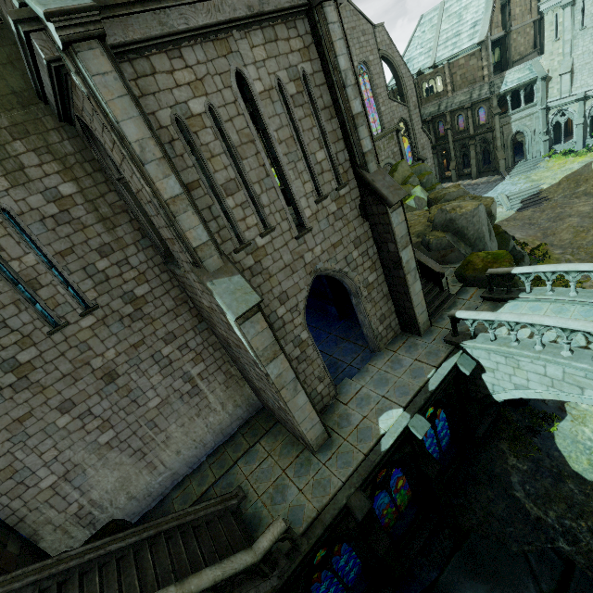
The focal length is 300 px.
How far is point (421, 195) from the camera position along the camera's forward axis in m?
30.5

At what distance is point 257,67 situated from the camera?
26.4 feet

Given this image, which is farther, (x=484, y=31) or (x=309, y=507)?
(x=484, y=31)

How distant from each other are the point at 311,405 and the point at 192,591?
5.16 meters

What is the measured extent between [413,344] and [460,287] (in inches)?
168

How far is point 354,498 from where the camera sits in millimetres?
8695

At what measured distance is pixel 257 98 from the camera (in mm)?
8148

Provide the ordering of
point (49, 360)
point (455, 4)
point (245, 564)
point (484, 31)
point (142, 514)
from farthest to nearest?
point (455, 4) > point (484, 31) > point (142, 514) > point (49, 360) > point (245, 564)

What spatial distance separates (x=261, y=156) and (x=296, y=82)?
2.51m

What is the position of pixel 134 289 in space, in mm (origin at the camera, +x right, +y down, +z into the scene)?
(-5572, -240, 10219)

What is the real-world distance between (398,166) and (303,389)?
100ft

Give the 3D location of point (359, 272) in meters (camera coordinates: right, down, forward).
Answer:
(2.44, -0.92, 11.56)

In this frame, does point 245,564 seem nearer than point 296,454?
Yes

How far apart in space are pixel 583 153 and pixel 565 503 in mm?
37487

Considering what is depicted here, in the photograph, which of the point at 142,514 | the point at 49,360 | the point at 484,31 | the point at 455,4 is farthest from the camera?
the point at 455,4

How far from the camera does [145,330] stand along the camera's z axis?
10484mm

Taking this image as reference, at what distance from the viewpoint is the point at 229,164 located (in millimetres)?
8016

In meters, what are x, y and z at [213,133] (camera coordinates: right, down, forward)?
(-2.15, -4.21, 7.67)

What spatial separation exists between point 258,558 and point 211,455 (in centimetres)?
539

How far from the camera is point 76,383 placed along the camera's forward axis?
31.3 feet

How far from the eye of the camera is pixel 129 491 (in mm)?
10531

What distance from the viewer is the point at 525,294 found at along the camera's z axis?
11.9 m

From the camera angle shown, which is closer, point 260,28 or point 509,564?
point 260,28
